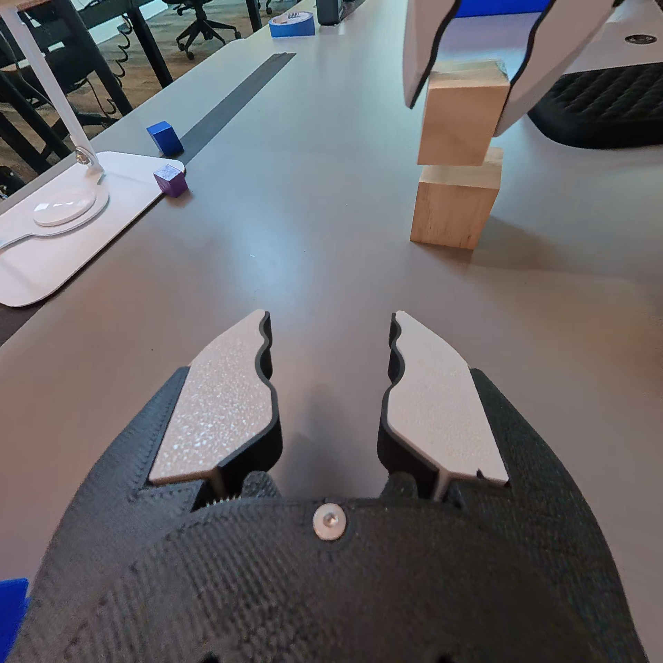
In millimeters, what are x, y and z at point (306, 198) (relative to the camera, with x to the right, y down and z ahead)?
(-25, -132, 277)

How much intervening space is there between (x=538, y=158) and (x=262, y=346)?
13.05 inches

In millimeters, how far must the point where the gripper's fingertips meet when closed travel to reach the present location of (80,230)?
302

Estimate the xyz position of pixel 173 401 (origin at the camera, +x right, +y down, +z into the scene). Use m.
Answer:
(-0.044, 0.020, 0.078)

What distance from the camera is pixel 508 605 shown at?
0.134 feet

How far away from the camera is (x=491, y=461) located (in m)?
0.064

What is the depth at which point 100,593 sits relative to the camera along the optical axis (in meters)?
0.041

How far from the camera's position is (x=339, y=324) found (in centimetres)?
19.7

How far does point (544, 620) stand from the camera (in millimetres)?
40

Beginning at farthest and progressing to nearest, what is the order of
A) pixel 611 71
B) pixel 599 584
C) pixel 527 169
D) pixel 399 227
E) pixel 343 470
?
pixel 611 71
pixel 527 169
pixel 399 227
pixel 343 470
pixel 599 584

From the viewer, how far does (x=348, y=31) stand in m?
0.540

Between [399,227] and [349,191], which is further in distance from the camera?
[349,191]

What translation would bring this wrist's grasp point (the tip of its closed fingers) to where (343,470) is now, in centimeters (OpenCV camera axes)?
(0.7, 8.3, 0.5)

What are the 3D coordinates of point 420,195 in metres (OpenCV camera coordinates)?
(0.063, -0.096, 0.197)

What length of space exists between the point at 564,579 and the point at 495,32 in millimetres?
704

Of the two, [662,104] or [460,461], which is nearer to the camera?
[460,461]

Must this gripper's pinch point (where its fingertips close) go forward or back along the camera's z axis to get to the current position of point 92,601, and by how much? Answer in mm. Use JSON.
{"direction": "back", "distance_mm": 101}

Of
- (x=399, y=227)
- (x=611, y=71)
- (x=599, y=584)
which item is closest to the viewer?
(x=599, y=584)

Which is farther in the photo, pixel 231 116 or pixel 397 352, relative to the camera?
pixel 231 116

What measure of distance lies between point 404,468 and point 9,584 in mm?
164

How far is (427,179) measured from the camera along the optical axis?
189 mm

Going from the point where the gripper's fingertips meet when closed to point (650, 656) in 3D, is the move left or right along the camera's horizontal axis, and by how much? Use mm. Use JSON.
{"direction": "right", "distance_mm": 121}

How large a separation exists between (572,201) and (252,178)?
11.97 inches

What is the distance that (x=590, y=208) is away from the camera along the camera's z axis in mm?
228

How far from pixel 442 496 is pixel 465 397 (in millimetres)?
29

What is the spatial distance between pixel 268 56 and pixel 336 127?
32.6 centimetres

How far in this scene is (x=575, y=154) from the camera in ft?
0.875
